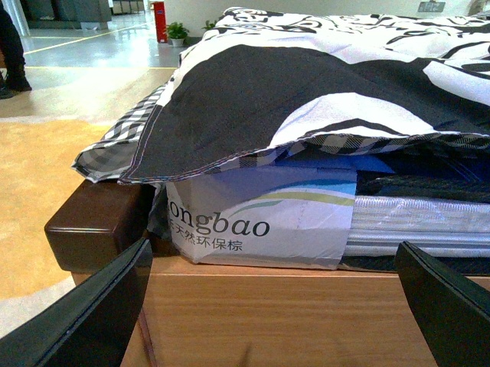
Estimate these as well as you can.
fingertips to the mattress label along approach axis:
8 cm
